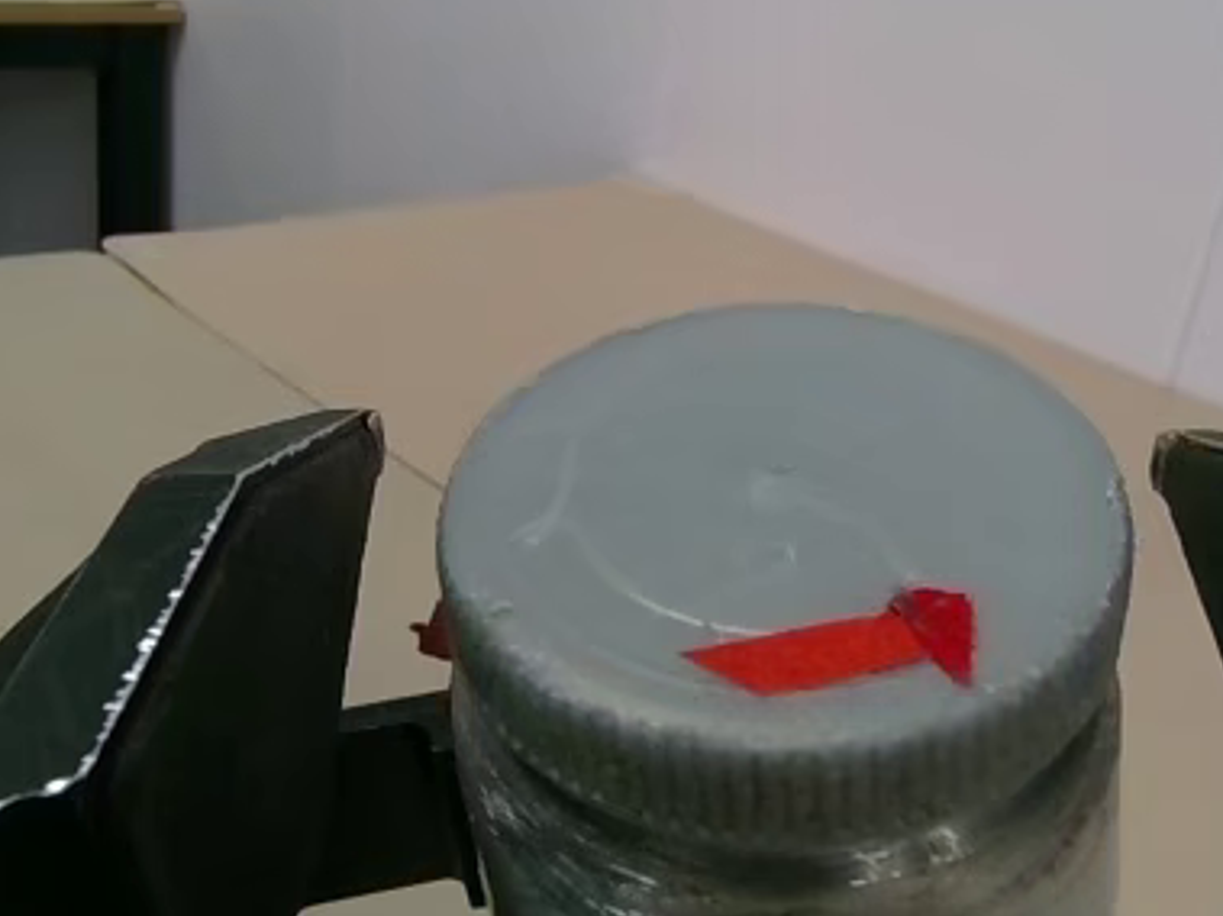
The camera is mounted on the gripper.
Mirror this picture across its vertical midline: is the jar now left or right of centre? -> left
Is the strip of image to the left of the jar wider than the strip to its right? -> yes
